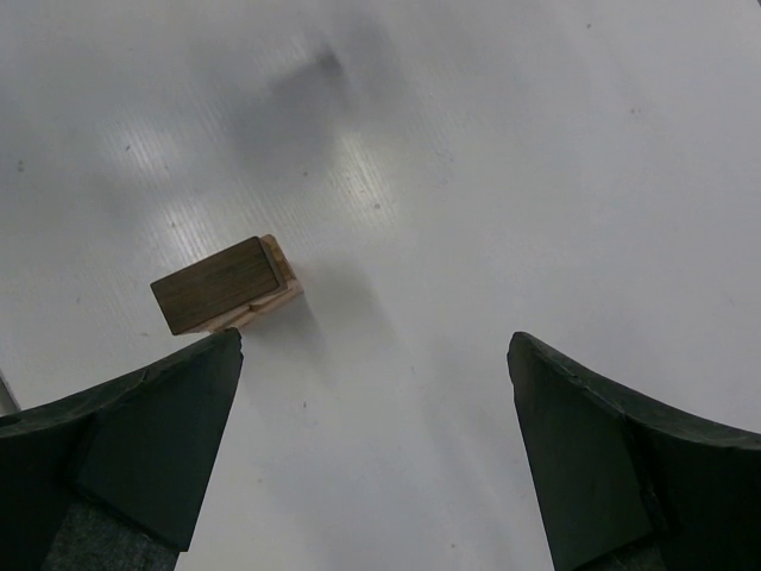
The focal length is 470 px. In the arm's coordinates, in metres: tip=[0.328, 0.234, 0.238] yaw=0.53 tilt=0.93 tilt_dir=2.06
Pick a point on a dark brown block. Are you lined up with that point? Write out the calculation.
Dark brown block: at (246, 280)
Where the gripper would land if lowered straight down: (370, 320)
Error right in the picture ≈ -0.063 m
Error up in the picture ≈ 0.024 m
Picture right, in the arm's axes = (cos(yaw), sin(yaw)) = (cos(0.53), sin(0.53)) = (0.863, 0.506)
Picture up, in the arm's axes = (-sin(yaw), cos(yaw)) = (-0.506, 0.863)
Move = error right × picture right + error up × picture up = -0.063 × (0.863, 0.506) + 0.024 × (-0.506, 0.863) = (-0.067, -0.011) m
Goal = tip + move = (0.328, 0.234) + (-0.067, -0.011) = (0.261, 0.223) m
Length of the move = √((-0.067)² + (-0.011)²) = 0.068 m
Lined up (within 0.02 m)? 0.068 ≥ 0.02, so no
